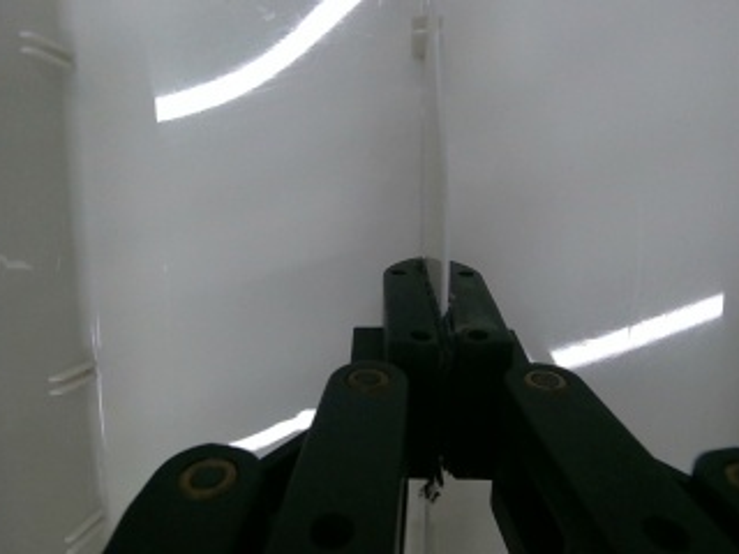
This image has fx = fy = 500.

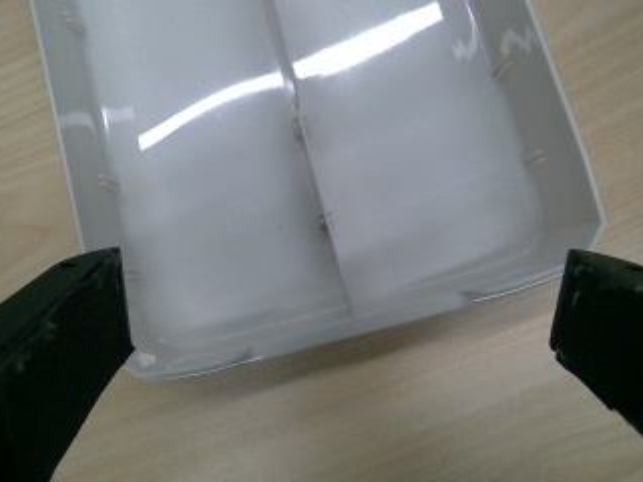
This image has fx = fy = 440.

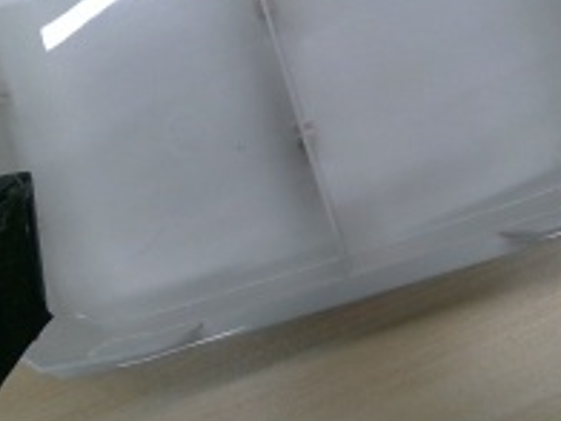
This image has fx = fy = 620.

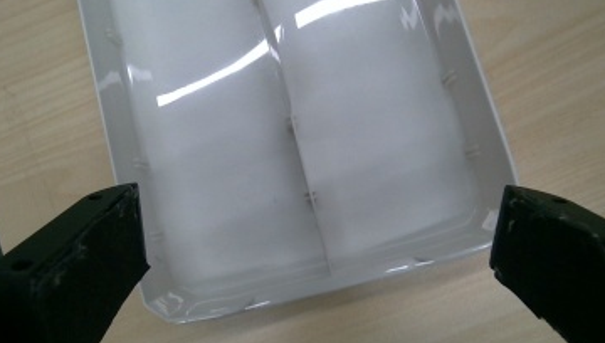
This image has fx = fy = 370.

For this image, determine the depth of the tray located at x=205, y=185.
about 189 millimetres
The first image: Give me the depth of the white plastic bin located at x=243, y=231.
about 179 millimetres
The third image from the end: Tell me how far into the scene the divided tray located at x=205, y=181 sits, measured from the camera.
about 177 millimetres
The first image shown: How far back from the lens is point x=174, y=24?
about 174 millimetres
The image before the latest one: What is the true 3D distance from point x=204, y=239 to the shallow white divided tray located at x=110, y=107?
about 47 millimetres
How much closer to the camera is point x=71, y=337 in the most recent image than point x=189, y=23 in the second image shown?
119 millimetres
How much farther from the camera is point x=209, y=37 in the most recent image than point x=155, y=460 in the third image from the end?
29 millimetres
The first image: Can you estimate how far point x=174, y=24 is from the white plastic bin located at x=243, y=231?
about 75 millimetres
